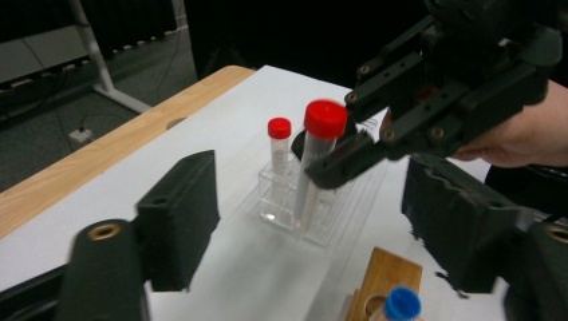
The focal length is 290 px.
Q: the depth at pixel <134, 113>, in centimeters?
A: 158.6 cm
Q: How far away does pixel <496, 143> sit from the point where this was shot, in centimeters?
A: 16.3 cm
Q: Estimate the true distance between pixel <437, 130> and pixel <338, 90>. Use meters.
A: 0.443 m
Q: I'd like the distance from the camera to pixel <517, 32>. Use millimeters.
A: 142 mm
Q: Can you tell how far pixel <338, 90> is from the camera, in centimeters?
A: 56.5 cm
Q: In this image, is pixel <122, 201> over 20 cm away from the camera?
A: yes
